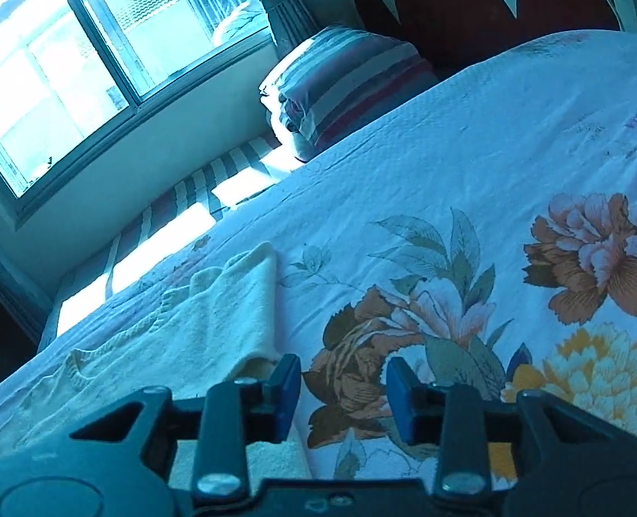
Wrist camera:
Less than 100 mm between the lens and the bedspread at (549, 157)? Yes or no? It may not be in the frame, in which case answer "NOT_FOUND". No.
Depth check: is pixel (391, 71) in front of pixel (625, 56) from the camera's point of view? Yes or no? No.
